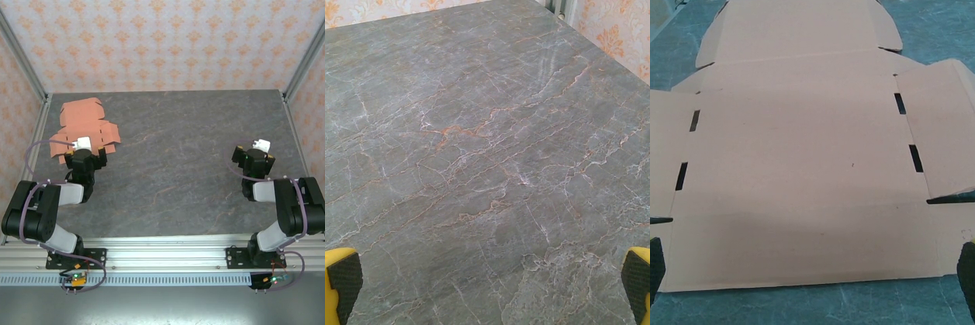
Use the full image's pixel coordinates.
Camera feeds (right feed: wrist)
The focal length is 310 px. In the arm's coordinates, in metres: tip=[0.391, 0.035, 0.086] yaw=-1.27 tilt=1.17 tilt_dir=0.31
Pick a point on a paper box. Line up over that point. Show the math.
Paper box: at (798, 154)
Where the gripper would land: (821, 311)
Gap right in the image ≈ -0.012 m
Gap up in the image ≈ 0.085 m
Image right, in the arm's axes = (cos(yaw), sin(yaw)) = (cos(-1.27), sin(-1.27)) = (0.296, -0.955)
Image up, in the arm's axes = (-sin(yaw), cos(yaw)) = (0.955, 0.296)
Move = gap right × image right + gap up × image up = -0.012 × (0.296, -0.955) + 0.085 × (0.955, 0.296) = (0.078, 0.037) m
New position = tip + move = (0.391, 0.035) + (0.078, 0.037) = (0.469, 0.072) m
Length of the move = √(0.078² + 0.037²) = 0.086 m
Lined up to begin with (within 0.02 m)? 0.086 ≥ 0.02, so no
